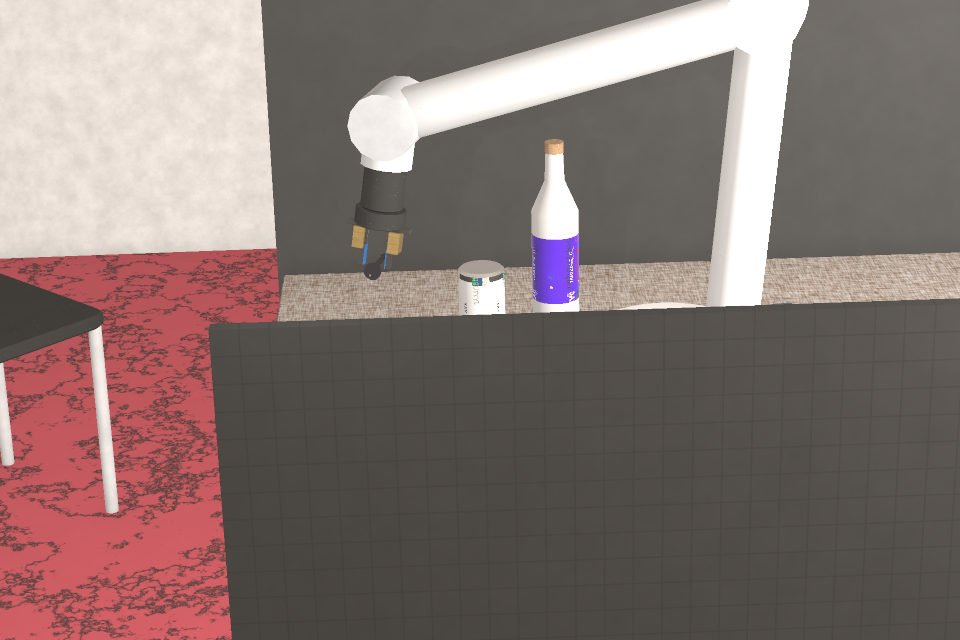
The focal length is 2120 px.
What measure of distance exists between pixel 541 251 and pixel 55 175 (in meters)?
3.021

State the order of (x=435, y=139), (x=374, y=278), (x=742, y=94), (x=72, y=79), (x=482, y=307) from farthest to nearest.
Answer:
(x=72, y=79), (x=435, y=139), (x=482, y=307), (x=374, y=278), (x=742, y=94)

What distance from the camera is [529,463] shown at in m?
2.599

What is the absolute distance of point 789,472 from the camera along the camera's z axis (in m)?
2.615

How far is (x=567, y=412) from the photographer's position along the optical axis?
2576 millimetres

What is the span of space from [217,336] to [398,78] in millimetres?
667

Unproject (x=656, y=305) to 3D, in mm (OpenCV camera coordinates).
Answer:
(289, -24, 3465)

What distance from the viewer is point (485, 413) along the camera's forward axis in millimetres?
2573

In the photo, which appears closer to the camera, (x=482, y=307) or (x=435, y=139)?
(x=482, y=307)

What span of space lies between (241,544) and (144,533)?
1929 mm

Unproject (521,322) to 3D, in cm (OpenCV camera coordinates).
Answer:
(5.0, 0.3, 253.1)

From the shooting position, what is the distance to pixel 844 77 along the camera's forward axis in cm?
359.4

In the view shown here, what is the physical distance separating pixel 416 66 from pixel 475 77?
636 mm

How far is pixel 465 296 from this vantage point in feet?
11.053

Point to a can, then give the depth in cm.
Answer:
[481, 288], 335.3 cm

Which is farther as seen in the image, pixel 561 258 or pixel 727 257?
pixel 561 258

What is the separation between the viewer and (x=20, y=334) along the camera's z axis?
4.338 m

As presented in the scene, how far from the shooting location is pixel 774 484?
8.596 feet
